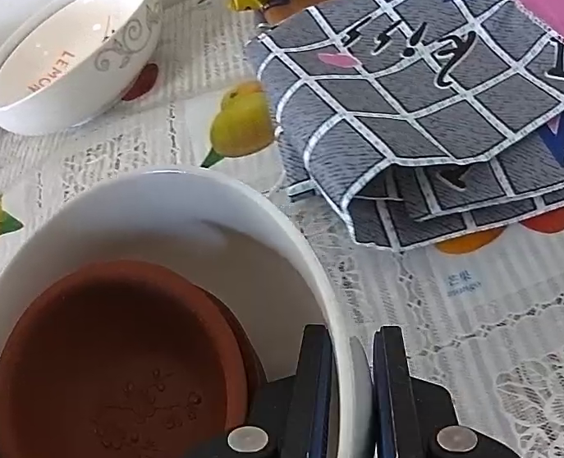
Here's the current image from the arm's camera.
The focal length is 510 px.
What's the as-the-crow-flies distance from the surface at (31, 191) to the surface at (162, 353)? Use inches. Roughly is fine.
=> ~12 in
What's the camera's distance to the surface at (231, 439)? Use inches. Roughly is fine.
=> ~3 in
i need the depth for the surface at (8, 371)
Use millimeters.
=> ~118 mm
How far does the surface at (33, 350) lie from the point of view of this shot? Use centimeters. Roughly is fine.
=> ~12 cm
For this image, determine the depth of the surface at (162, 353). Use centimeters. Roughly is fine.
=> ~13 cm
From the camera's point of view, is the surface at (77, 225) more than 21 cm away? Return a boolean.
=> false
